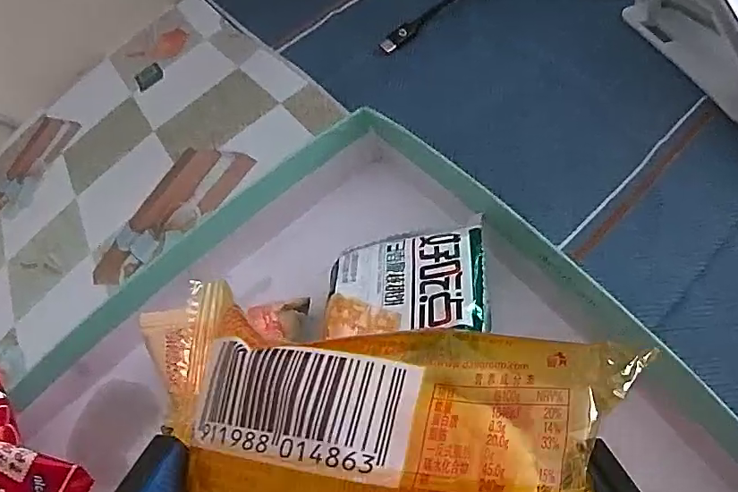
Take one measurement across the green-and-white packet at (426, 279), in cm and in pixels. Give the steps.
Physical span ~ 5.2 cm
Edge pixels: (330, 285), (484, 276)
Span in the image = sqrt((484 - 330)**2 + (285 - 276)**2) = 154 px
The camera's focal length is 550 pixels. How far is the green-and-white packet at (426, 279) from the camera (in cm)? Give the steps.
Distance = focal length * physical span / span in the image = 550 * 5.2 / 154 = 18.6 cm
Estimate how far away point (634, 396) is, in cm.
16.9
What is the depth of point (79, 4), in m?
0.366
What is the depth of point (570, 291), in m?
0.178
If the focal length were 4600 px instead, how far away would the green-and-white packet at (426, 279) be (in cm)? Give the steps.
Distance = focal length * physical span / span in the image = 4600 * 5.2 / 154 = 155.3 cm
